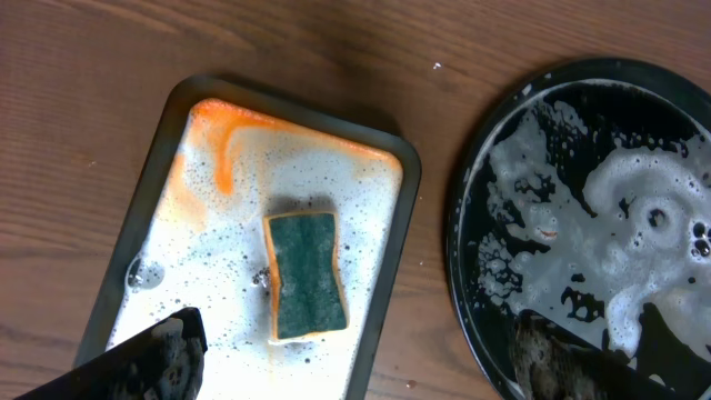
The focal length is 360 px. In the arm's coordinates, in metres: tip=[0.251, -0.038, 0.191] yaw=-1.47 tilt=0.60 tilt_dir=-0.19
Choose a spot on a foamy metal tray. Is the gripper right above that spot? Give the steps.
Foamy metal tray: pixel (203, 95)
Where the gripper would land: (310, 273)
Error right in the picture: about -0.082 m
Error up in the picture: about 0.131 m
Picture right, in the arm's axes = (cos(yaw), sin(yaw)) = (cos(-1.47), sin(-1.47)) = (0.101, -0.995)
Picture up, in the arm's axes = (-sin(yaw), cos(yaw)) = (0.995, 0.101)
Move = error right * picture right + error up * picture up = -0.082 * (0.101, -0.995) + 0.131 * (0.995, 0.101) = (0.122, 0.095) m
Target = tip + move = (0.251, -0.038) + (0.122, 0.095) = (0.373, 0.057) m
Length of the move = sqrt(0.122^2 + 0.095^2) = 0.155 m
Lined up (within 0.02 m)? 0.155 >= 0.02, so no
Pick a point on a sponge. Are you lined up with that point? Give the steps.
Sponge: pixel (300, 232)
Where the gripper would land: (310, 273)
Error right in the picture: about -0.008 m
Error up in the picture: about 0.029 m
Picture right, in the arm's axes = (cos(yaw), sin(yaw)) = (cos(-1.47), sin(-1.47)) = (0.101, -0.995)
Picture up, in the arm's axes = (-sin(yaw), cos(yaw)) = (0.995, 0.101)
Move = error right * picture right + error up * picture up = -0.008 * (0.101, -0.995) + 0.029 * (0.995, 0.101) = (0.028, 0.011) m
Target = tip + move = (0.251, -0.038) + (0.028, 0.011) = (0.279, -0.027) m
Length of the move = sqrt(0.028^2 + 0.011^2) = 0.030 m
Lined up (within 0.02 m)? 0.030 >= 0.02, so no
